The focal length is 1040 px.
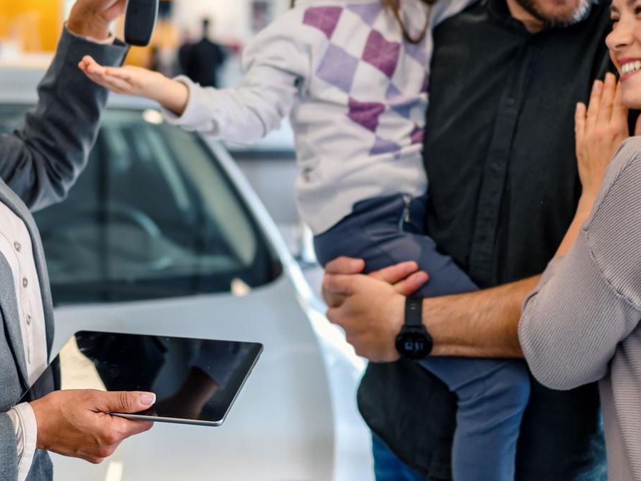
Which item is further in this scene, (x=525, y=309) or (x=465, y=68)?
(x=465, y=68)

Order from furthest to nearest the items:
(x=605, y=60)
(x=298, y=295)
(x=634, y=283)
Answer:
(x=298, y=295) → (x=605, y=60) → (x=634, y=283)

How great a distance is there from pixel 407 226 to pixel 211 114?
1.12ft

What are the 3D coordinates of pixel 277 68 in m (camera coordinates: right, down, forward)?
(-0.07, -0.28, 1.67)

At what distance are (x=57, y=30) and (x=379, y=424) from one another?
36.9ft

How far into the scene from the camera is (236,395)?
3.65ft

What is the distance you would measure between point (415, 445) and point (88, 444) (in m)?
0.60

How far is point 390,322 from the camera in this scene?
4.68 ft

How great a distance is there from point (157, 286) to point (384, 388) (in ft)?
2.38

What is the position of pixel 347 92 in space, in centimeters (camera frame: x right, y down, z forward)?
(4, -24, 164)

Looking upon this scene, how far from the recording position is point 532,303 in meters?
1.24

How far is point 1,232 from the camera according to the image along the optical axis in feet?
3.89

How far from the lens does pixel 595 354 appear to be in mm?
1167

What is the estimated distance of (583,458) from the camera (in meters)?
1.43

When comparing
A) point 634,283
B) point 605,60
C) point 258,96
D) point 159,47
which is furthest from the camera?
point 159,47

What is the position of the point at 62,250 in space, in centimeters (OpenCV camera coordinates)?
(-56, 2, 228)

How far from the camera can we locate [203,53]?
11.3 meters

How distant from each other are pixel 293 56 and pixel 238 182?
2.78 ft

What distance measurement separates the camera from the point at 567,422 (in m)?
1.43

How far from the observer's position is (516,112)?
56.2 inches

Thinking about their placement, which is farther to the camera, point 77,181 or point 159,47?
point 159,47

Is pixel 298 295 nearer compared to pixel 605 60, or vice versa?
pixel 605 60

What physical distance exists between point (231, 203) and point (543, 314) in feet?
4.43
